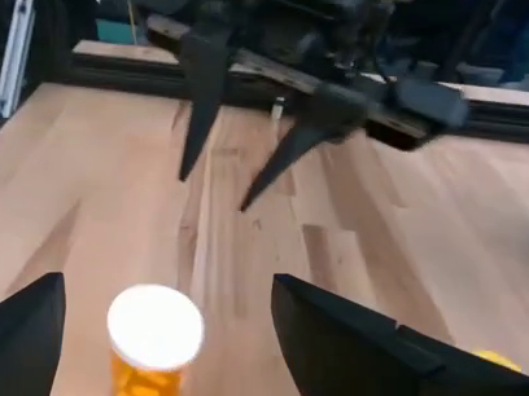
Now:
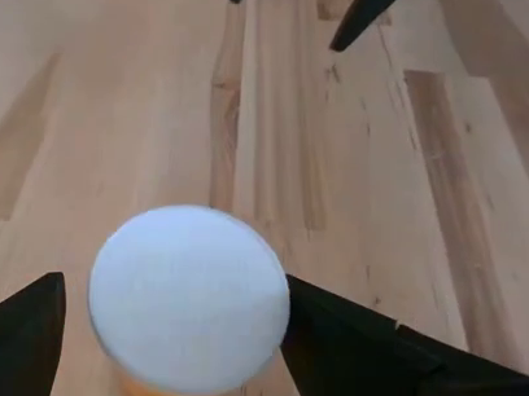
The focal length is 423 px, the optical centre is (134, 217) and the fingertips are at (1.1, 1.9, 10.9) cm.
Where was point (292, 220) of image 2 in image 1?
[226, 310]
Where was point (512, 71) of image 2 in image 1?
[369, 228]
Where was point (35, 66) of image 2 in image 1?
[66, 208]
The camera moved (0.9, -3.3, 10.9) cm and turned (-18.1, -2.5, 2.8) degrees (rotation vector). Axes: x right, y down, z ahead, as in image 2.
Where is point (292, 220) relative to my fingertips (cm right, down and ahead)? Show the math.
Match in image 1: (226, 310)
Lens distortion: small
Without the rotation = (226, 310) rotated by (18.1, 2.5, -2.8) degrees = (245, 170)
Disparity in y = 170 - 220 = -50 px
Pixels from centre = 170 - 217 = -47 px
Depth = (focal length * move down - pixels from centre * move ahead) / disparity = (423 * (-3.3) - (-47) * 10.9) / (-50) = (-1395.9 - (-512.3)) / (-50) = -883.6 / (-50) = 17.7 cm
Right of the camera = (x - centre x) * depth / focal length = (292 - 134) * 17.7 / 423 = 6.6 cm
Down from the camera = (y - centre y) * depth / focal length = (220 - 217) * 17.7 / 423 = 0.1 cm
Offset = (right, down, depth) - fingertips = (6.6, 0.1, 17.7) - (1.1, 1.9, 10.9) = (5.5, -1.8, 6.8) cm
Between the fingers? no
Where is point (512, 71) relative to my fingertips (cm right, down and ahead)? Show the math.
Match in image 1: (369, 228)
Lens distortion: small
Without the rotation = (369, 228) rotated by (18.1, 2.5, -2.8) degrees = (403, 76)
Disparity in x = 403 - 512 = -109 px
Pixels from centre = 403 - 134 = 269 px
Depth = (focal length * move right - pixels from centre * move ahead) / disparity = (423 * 0.9 - 269 * 10.9) / (-109) = (380.7 - 2932.1) / (-109) = -2551.4 / (-109) = 23.4 cm
Right of the camera: about 21.2 cm
Down from the camera: about -8.2 cm
Offset = (right, down, depth) - fingertips = (21.2, -8.2, 23.4) - (1.1, 1.9, 10.9) = (20.1, -10.1, 12.5) cm
Between the fingers? no
